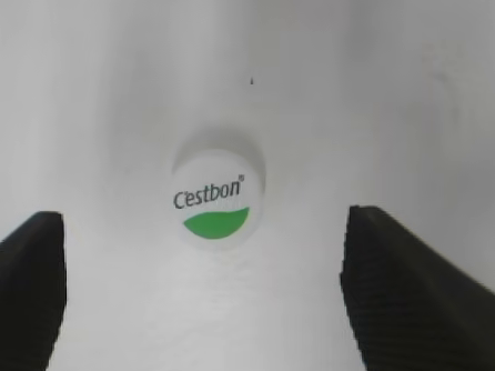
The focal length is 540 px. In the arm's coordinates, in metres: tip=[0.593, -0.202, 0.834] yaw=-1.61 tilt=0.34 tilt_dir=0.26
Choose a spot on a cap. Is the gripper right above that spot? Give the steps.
Cap: pixel (218, 197)
Going straight down, the gripper lands at: (218, 202)
Error right in the picture ≈ -0.001 m
Error up in the picture ≈ 0.002 m
Picture right, in the arm's axes = (cos(yaw), sin(yaw)) = (cos(-1.61), sin(-1.61)) = (-0.039, -0.999)
Picture up, in the arm's axes = (-sin(yaw), cos(yaw)) = (0.999, -0.039)
Move = error right × picture right + error up × picture up = -0.001 × (-0.039, -0.999) + 0.002 × (0.999, -0.039) = (0.002, 0.001) m
Goal = tip + move = (0.593, -0.202) + (0.002, 0.001) = (0.595, -0.201) m
Length of the move = √(0.002² + 0.001²) = 0.002 m
Lined up (within 0.02 m)? 0.002 < 0.02, so yes
